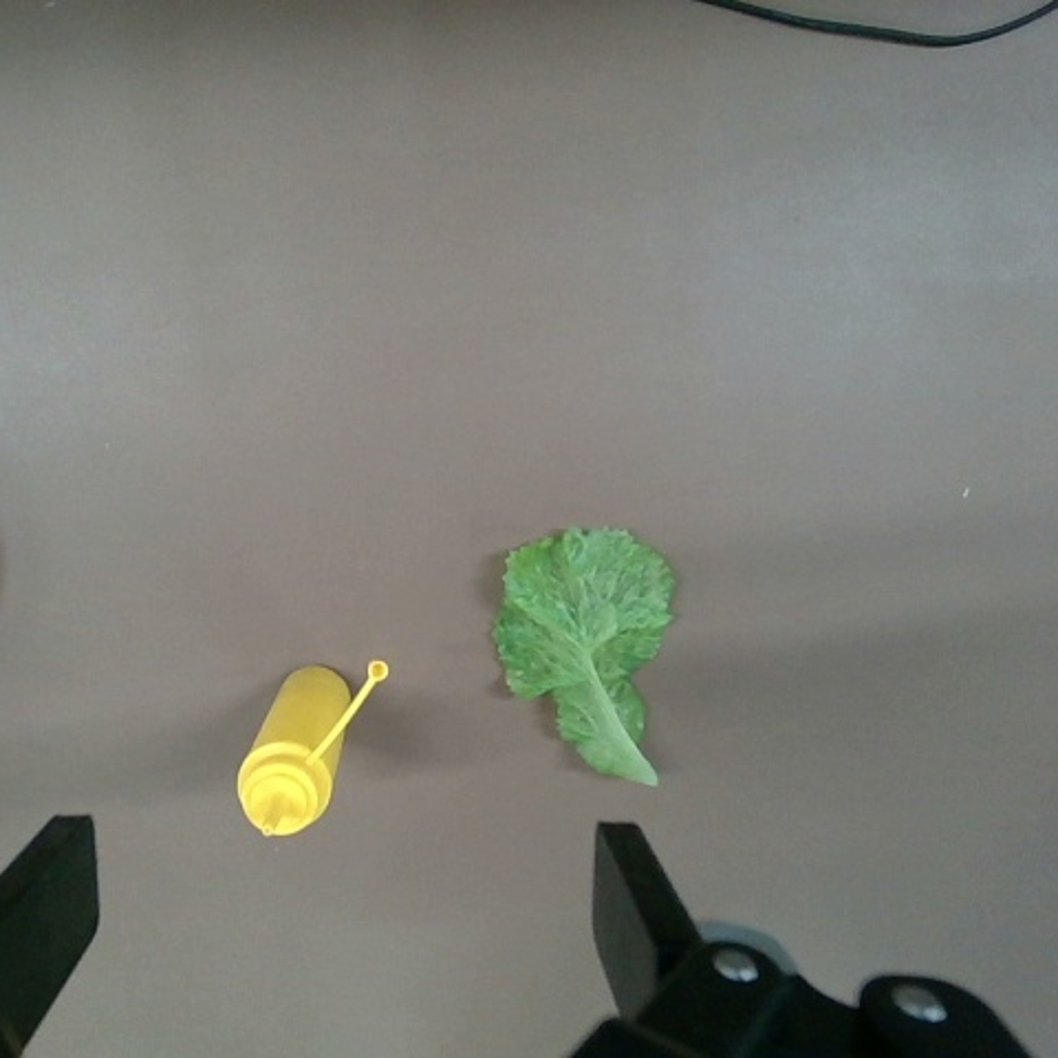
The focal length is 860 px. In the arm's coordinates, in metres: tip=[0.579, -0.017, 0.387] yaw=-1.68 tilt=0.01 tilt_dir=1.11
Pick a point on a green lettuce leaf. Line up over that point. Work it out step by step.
Green lettuce leaf: pixel (583, 618)
Going straight down, the gripper lands at: (391, 556)
Offset right in the image ≈ 0.121 m
Offset up in the image ≈ -0.039 m
Image right, in the arm's axes = (cos(yaw), sin(yaw)) = (cos(-1.68), sin(-1.68)) = (-0.109, -0.994)
Image up, in the arm's axes = (-sin(yaw), cos(yaw)) = (0.994, -0.109)
Move = offset right × image right + offset up × image up = 0.121 × (-0.109, -0.994) + (-0.039) × (0.994, -0.109) = (-0.052, -0.116) m
Target = tip + move = (0.579, -0.017) + (-0.052, -0.116) = (0.527, -0.133) m
Distance to move = √((-0.052)² + (-0.116)²) = 0.127 m
Lined up to begin with (within 0.02 m)? 0.127 ≥ 0.02, so no
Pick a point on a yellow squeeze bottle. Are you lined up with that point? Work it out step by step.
Yellow squeeze bottle: pixel (287, 770)
Going straight down, the gripper lands at: (391, 556)
Offset right in the image ≈ -0.050 m
Offset up in the image ≈ -0.084 m
Image right, in the arm's axes = (cos(yaw), sin(yaw)) = (cos(-1.68), sin(-1.68)) = (-0.109, -0.994)
Image up, in the arm's axes = (-sin(yaw), cos(yaw)) = (0.994, -0.109)
Move = offset right × image right + offset up × image up = -0.050 × (-0.109, -0.994) + (-0.084) × (0.994, -0.109) = (-0.078, 0.059) m
Target = tip + move = (0.579, -0.017) + (-0.078, 0.059) = (0.501, 0.042) m
Distance to move = √((-0.078)² + 0.059²) = 0.098 m
Lined up (within 0.02 m)? 0.098 ≥ 0.02, so no
